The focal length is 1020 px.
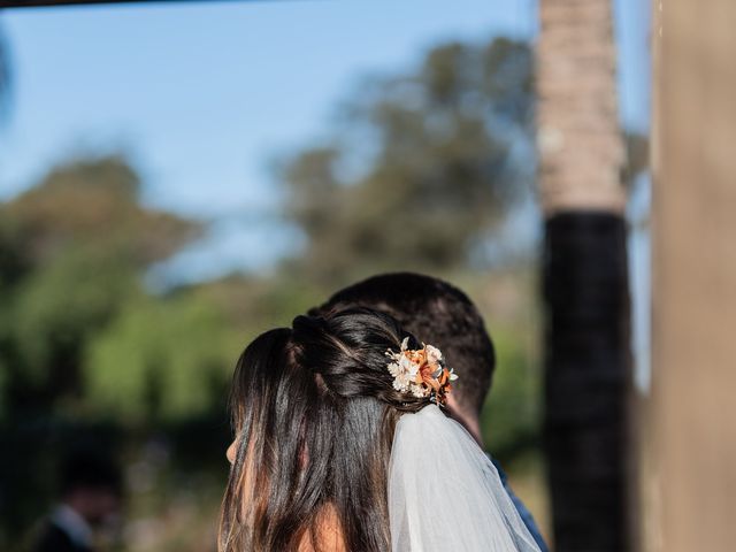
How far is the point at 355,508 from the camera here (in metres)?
1.80

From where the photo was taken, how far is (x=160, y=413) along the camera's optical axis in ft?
47.8

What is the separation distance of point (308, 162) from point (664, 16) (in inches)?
1254

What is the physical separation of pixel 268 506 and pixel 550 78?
3.22 meters

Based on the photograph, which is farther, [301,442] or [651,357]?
[651,357]

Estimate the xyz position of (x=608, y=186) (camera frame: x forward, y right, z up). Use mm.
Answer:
(4387, 1031, 382)

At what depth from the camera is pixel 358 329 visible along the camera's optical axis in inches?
74.4

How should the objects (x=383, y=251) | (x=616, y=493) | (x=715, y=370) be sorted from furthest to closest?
(x=383, y=251), (x=616, y=493), (x=715, y=370)

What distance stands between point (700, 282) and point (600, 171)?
3.01 metres

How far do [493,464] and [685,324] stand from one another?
27.6 inches

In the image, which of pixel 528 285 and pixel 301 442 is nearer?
pixel 301 442

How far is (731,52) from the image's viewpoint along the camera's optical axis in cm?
133

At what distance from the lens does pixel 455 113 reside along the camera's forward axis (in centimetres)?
3397

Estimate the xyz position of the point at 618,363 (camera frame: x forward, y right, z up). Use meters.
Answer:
(4.26, 1.04, -0.37)

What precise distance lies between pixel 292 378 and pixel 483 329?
0.81 meters

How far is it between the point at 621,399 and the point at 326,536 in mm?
2744

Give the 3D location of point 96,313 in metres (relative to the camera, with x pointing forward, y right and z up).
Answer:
(16.31, -4.33, -0.60)

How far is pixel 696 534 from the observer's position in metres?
1.56

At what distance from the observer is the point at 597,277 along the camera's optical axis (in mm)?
4195

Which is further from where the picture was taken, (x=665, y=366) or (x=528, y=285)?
(x=528, y=285)

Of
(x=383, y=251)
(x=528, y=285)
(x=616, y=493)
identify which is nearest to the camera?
(x=616, y=493)

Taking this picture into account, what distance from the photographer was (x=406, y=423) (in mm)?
1833

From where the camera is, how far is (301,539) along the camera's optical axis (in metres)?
1.78
